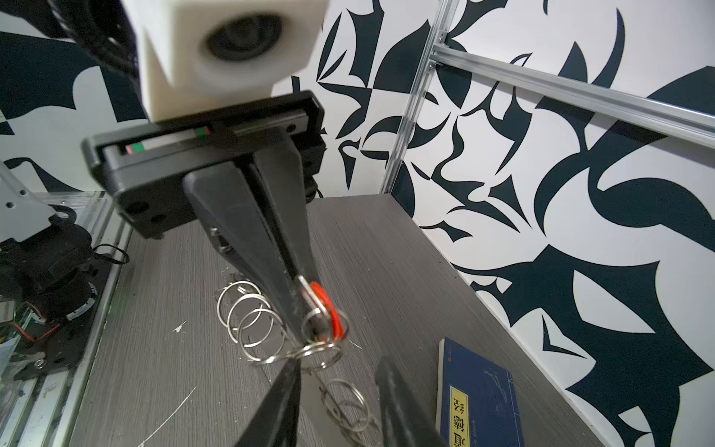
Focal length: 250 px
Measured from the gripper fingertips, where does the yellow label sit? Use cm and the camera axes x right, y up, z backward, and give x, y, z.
(18.5, -20.2, -29.7)
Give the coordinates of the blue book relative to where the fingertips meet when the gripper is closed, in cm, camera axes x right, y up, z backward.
(21.1, -21.7, -28.9)
